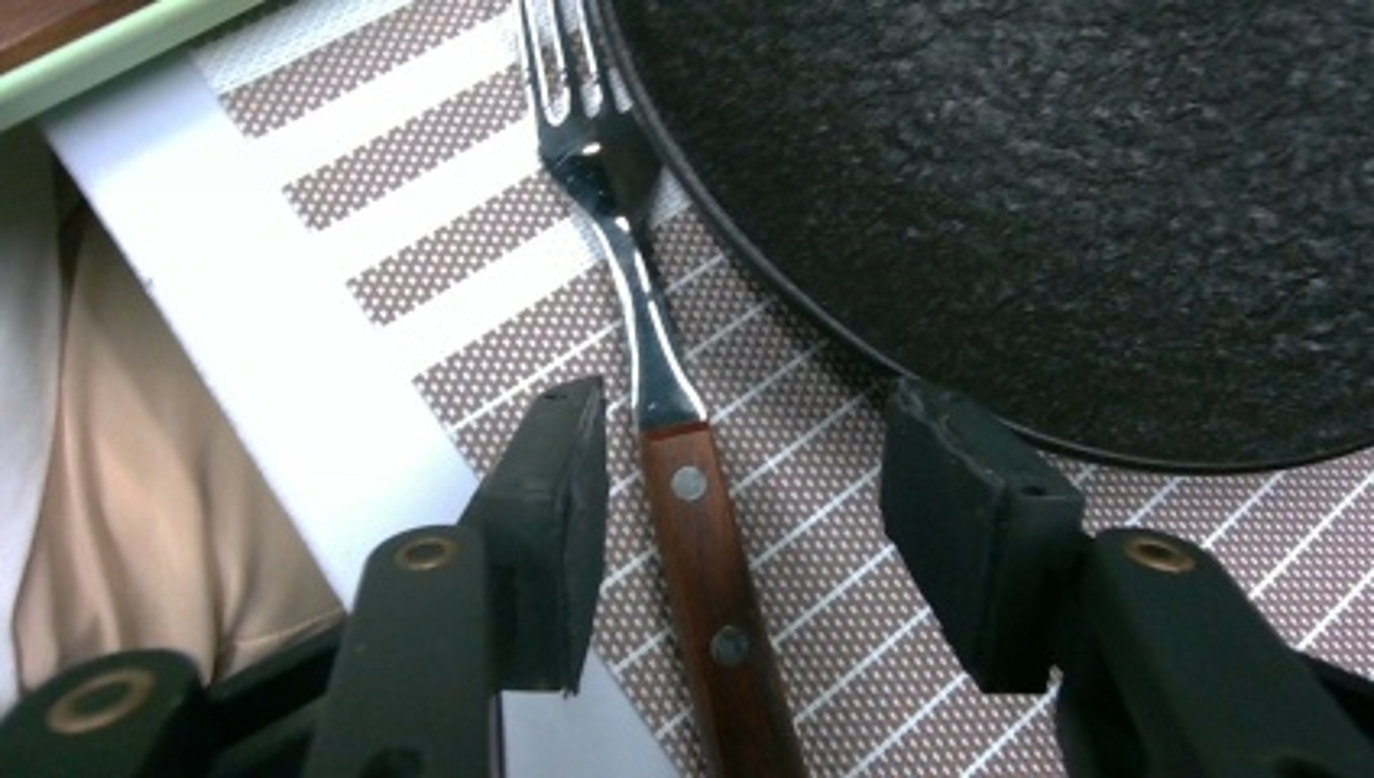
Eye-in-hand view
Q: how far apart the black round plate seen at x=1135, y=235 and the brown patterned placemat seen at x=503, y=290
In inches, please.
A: They're about 4.9 inches apart.
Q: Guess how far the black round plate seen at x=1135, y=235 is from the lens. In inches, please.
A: It's roughly 5.4 inches from the lens.
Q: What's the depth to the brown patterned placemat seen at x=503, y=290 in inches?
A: 5.2 inches from the camera.
